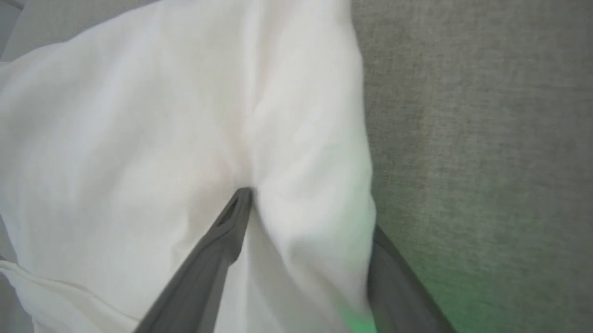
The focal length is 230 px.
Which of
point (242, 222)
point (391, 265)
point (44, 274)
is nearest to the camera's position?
point (391, 265)

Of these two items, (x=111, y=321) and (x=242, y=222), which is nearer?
(x=242, y=222)

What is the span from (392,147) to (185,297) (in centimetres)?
8.6

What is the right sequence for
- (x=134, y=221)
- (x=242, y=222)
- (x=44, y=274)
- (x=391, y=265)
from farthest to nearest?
(x=44, y=274) > (x=134, y=221) > (x=242, y=222) > (x=391, y=265)

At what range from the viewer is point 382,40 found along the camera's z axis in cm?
9.9

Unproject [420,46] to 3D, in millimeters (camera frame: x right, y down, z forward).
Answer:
(53, -50, 94)

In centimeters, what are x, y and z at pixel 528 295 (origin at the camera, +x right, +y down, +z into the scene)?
(7.8, 4.4, 7.1)

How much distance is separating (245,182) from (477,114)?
0.321ft

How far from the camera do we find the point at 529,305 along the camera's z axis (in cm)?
7.1

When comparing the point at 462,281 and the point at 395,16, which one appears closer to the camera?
the point at 462,281

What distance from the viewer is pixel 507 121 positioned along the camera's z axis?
0.079 meters

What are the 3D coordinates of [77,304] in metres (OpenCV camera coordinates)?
(-0.137, 0.088, 0.136)

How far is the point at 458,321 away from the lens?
0.256 ft

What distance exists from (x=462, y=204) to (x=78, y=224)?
20.8 cm

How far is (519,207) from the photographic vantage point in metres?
0.075

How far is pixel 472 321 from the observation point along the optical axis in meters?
0.077

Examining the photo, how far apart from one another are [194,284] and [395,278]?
57 mm

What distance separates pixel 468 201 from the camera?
8.1 cm

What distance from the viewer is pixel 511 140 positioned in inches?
3.07

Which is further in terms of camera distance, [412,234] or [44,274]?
[44,274]

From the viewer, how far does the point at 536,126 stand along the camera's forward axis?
0.076 m

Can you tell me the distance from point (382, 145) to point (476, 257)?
0.052 meters
